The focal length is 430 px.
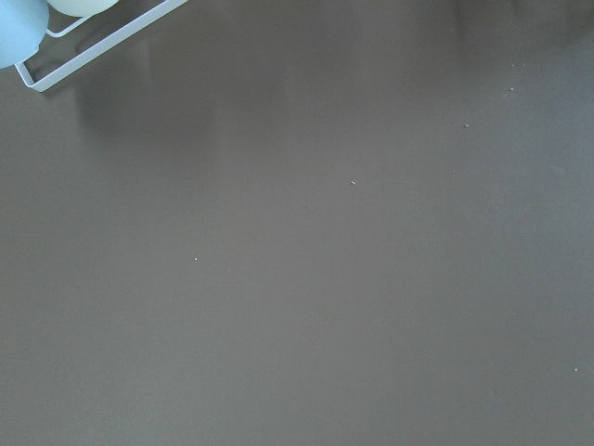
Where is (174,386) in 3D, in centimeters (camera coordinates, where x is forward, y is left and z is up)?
(36.9, 10.5, -13.7)

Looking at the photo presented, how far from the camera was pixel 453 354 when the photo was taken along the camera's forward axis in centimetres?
35.4

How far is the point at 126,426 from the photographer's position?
0.372 meters

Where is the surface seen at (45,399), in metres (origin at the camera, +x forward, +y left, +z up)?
(0.377, 0.220, -0.152)

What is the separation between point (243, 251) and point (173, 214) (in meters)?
0.068

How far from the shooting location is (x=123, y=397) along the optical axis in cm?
37.2

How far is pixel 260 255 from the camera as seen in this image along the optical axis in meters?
0.363

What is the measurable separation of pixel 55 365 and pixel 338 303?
253mm

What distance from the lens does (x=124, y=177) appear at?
370 mm

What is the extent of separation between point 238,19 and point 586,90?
0.289 m

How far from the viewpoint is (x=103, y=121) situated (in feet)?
1.217

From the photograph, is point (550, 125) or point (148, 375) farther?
point (148, 375)

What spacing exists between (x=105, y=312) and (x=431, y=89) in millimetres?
333

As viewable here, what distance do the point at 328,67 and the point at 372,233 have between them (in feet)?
0.468

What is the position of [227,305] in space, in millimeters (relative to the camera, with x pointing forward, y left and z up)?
(366, 59, -67)

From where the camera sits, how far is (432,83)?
1.159 feet

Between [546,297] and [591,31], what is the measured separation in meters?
0.218

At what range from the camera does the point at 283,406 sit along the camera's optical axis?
364mm

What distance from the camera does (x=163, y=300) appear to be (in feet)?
1.211
